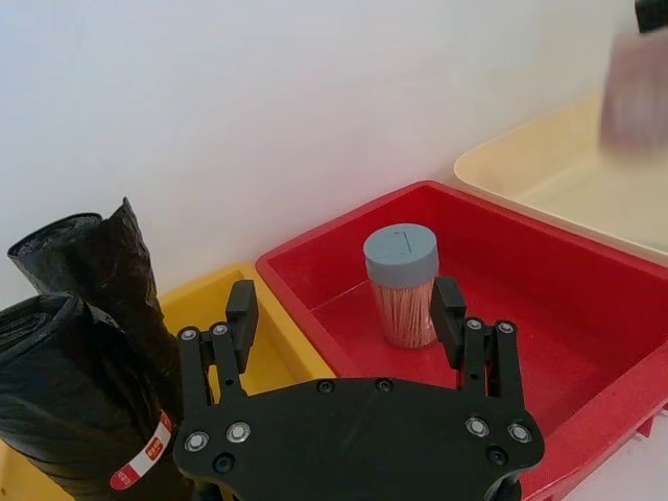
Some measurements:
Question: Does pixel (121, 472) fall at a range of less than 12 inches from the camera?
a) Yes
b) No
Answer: a

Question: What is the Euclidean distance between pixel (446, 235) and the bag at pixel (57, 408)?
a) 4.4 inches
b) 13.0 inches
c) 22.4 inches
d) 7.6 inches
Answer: b

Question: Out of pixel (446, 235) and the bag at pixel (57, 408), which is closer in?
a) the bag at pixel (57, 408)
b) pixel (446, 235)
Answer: a

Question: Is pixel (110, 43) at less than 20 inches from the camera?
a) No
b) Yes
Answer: b

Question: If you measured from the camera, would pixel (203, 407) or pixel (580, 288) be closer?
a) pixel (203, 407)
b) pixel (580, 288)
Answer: a

